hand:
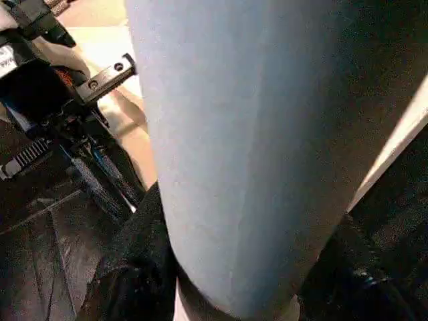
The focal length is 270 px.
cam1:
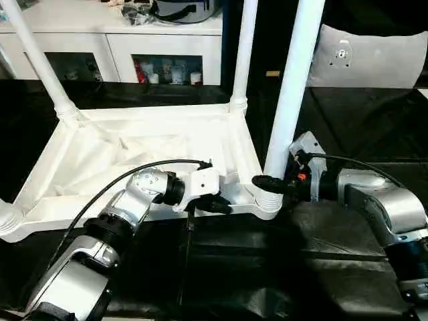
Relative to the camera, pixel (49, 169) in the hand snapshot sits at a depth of thirty-one centimetres.
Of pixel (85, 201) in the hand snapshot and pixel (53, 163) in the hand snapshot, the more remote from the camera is pixel (53, 163) in the hand snapshot.
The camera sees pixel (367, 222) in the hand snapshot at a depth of twenty-one centimetres.
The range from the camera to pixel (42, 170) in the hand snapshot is thirty-one centimetres.
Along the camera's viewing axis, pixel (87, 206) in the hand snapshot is twenty-six centimetres out.
